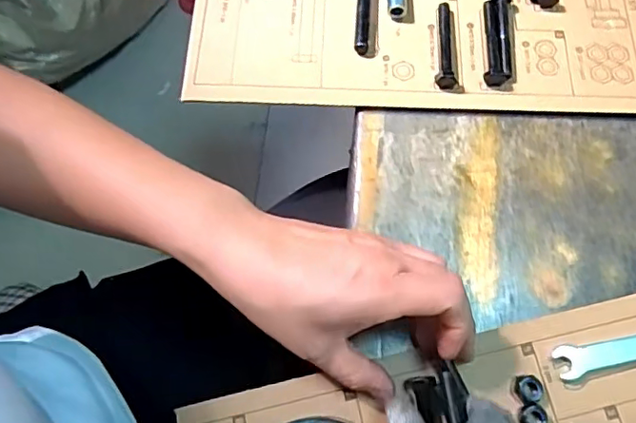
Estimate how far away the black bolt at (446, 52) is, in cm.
44.0
